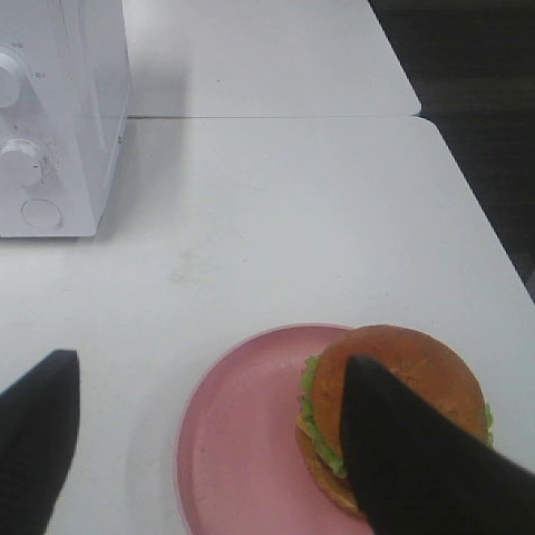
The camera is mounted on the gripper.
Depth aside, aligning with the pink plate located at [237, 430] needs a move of 2 centimetres right and 20 centimetres down.
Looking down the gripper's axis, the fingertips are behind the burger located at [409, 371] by 17 centimetres.
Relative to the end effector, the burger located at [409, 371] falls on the right.
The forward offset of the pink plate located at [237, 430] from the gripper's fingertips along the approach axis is 23 centimetres.
